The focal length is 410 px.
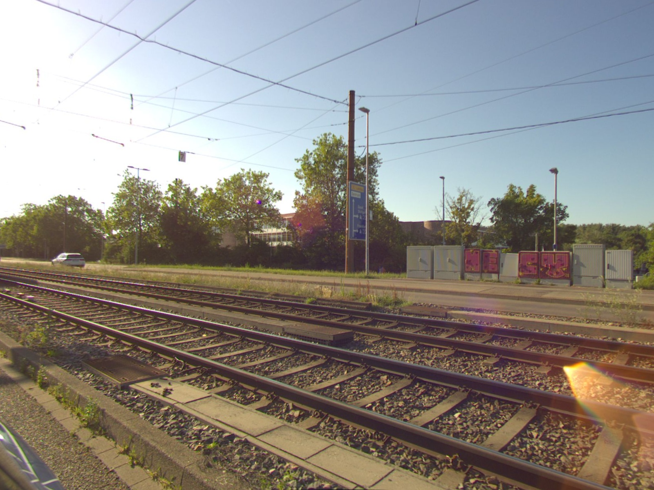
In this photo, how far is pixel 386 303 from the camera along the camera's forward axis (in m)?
10.8

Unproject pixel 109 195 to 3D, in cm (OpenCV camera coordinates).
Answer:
(-3361, -744, 6436)

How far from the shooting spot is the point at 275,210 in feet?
165

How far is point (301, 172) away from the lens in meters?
45.1

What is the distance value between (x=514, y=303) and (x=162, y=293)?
487 inches

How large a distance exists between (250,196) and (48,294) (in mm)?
34687

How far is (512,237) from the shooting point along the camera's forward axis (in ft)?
111

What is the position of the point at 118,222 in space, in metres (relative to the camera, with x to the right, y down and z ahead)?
(-29.92, -3.10, 59.64)

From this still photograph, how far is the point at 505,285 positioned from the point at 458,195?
110 feet

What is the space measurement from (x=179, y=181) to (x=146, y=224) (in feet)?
35.9

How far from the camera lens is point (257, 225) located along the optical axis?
46.0 metres

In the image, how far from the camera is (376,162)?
42467 mm

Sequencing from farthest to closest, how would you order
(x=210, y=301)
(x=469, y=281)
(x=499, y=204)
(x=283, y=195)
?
(x=283, y=195)
(x=499, y=204)
(x=469, y=281)
(x=210, y=301)

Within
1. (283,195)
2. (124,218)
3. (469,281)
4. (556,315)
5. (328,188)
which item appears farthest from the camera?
(124,218)

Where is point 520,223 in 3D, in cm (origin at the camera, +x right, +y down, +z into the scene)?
(1559, -169, 3230)

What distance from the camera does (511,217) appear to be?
3291 centimetres

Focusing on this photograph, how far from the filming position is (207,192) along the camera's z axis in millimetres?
46963

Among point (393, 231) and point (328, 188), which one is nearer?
point (328, 188)

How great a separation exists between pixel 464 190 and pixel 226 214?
92.6ft

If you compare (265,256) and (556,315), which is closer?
(556,315)

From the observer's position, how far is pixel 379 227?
4280cm

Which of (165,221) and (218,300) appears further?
(165,221)

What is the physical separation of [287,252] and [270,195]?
8.31m
